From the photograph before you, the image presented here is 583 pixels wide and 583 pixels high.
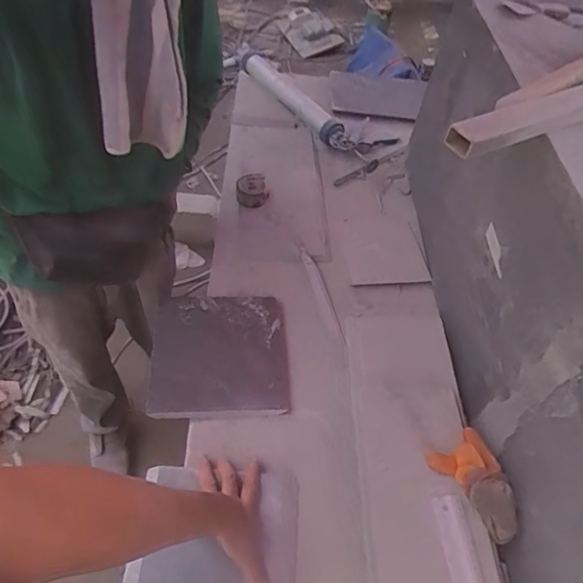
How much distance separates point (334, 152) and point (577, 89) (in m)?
0.656

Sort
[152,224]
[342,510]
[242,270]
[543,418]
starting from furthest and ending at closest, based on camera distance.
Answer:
[242,270], [152,224], [342,510], [543,418]

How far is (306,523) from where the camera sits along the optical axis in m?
0.685

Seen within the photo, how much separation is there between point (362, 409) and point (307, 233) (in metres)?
0.429

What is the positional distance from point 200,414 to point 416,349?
0.371 meters

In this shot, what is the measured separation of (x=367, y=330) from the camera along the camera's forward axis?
0.909 metres

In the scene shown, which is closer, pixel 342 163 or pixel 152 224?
pixel 152 224

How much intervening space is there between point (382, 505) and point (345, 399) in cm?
17.5

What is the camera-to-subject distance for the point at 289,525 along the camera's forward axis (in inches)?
27.00

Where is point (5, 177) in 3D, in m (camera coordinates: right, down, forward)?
(-0.414, -0.165, 0.726)

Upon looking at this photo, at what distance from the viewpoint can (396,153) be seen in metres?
1.300

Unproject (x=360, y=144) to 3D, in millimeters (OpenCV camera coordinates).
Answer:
(173, -372, 1266)

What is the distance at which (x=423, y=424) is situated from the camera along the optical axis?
74.1cm

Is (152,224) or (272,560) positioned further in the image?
(152,224)

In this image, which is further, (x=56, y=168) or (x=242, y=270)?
(x=242, y=270)

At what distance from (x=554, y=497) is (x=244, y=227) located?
2.464 feet

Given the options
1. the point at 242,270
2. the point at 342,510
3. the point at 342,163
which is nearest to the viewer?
the point at 342,510

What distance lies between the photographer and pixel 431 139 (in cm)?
111.4

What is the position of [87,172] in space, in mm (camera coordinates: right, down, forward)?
(-304, -178, 745)

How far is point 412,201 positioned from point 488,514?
31.12 inches

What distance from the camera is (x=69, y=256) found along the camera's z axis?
799mm

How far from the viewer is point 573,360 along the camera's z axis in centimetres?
55.4

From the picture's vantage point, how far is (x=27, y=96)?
2.095ft
